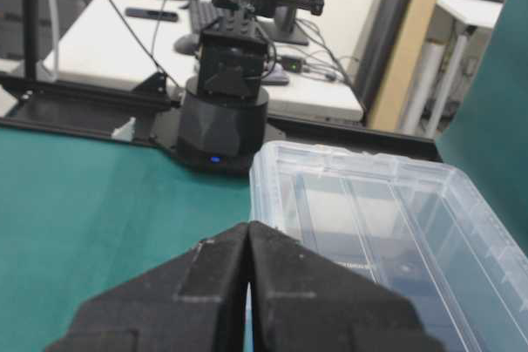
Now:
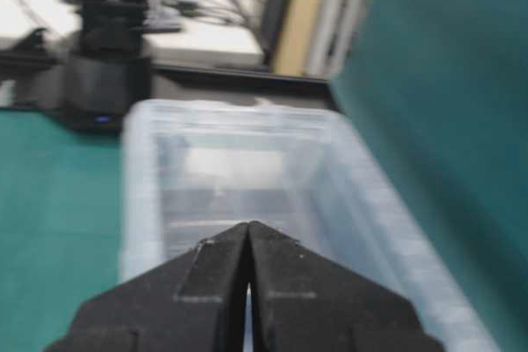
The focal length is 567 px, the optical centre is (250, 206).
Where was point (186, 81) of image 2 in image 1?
[294, 131]
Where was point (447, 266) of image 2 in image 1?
out of view
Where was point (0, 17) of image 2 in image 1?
[126, 62]
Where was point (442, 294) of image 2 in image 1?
out of view
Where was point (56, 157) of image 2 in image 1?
[172, 191]
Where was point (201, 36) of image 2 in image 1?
[308, 90]
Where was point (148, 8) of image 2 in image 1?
[272, 59]
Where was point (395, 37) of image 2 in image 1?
[510, 102]
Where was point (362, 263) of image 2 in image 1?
[482, 320]
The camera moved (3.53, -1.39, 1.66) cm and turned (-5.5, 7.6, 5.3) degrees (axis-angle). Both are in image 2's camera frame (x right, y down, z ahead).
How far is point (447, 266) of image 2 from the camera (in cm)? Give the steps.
Match in image 1: out of view, so can't triangulate
Depth ≈ 60.9 cm
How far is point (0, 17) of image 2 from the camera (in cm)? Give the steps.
Match in image 1: (126, 62)
Lens distortion: small
Without the rotation = (126, 62) rotated by (5.5, -7.6, -5.3) degrees = (23, 12)
Shift in x = 23 − 0 = 23 px
Pixels from centre = 23 − 250 = -227 px
Depth = (focal length × move right − pixels from centre × move ahead) ÷ shift = (567 × 3.53 − (-227) × 1.66) ÷ 23 = (2001.51 − (-376.82)) ÷ 23 = 2378.33 ÷ 23 = 103.4 cm
